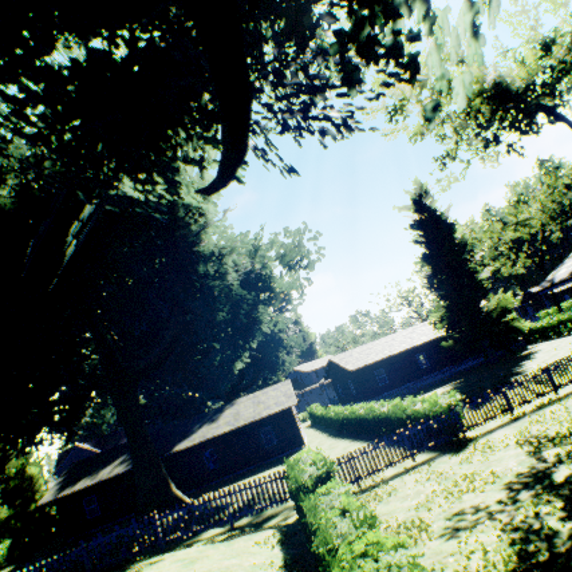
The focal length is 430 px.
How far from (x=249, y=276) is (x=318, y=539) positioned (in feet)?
77.2

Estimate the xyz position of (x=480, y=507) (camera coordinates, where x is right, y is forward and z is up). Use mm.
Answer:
(4878, 10016, -5574)

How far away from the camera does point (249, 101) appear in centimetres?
512

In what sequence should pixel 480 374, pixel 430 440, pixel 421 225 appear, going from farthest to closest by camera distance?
1. pixel 421 225
2. pixel 480 374
3. pixel 430 440

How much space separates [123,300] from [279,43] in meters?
18.9

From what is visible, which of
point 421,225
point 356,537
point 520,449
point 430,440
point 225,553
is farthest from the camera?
point 421,225

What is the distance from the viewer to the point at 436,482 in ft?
42.9

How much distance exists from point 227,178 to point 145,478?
27879 millimetres

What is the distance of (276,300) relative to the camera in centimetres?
3277

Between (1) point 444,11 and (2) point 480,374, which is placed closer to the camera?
(1) point 444,11

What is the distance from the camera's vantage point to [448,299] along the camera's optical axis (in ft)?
142

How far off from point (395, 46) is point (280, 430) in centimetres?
3218

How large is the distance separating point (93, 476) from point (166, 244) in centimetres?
2186

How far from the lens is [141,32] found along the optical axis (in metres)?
12.5

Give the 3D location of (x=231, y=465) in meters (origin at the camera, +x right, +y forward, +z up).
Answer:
(-4.41, 34.03, -14.77)

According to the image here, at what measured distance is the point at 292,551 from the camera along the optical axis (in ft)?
37.4

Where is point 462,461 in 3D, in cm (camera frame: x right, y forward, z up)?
(621, 1417, -620)

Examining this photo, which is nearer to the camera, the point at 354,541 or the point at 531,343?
the point at 354,541

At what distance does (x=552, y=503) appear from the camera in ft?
28.8

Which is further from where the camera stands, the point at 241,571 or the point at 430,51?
the point at 241,571

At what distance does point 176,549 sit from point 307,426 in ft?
132

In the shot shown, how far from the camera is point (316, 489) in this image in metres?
10.5

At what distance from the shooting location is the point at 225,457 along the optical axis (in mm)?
34173
